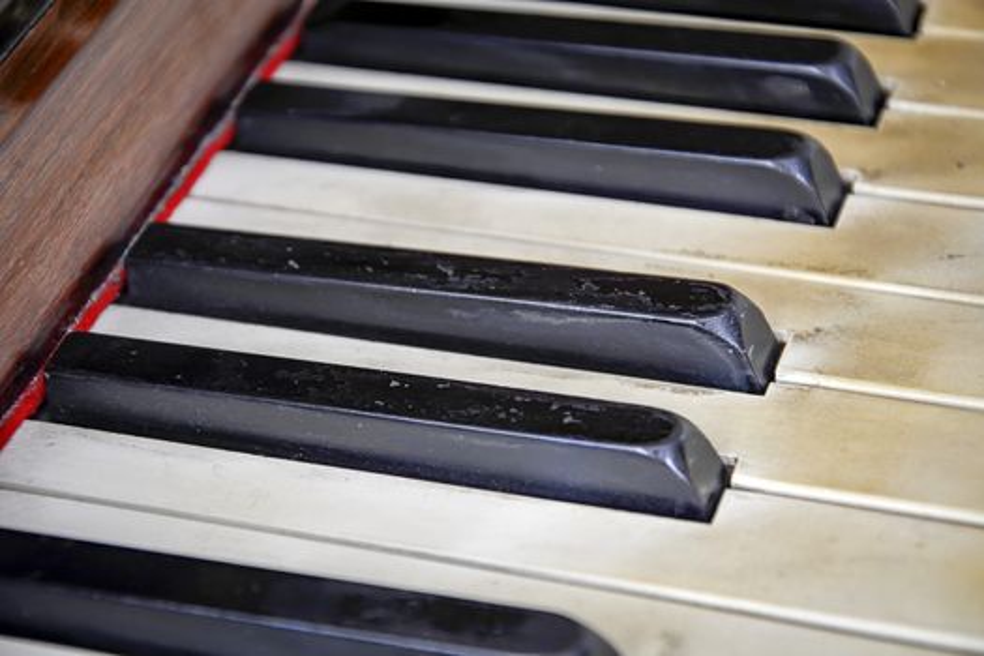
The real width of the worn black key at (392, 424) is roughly eleven millimetres.
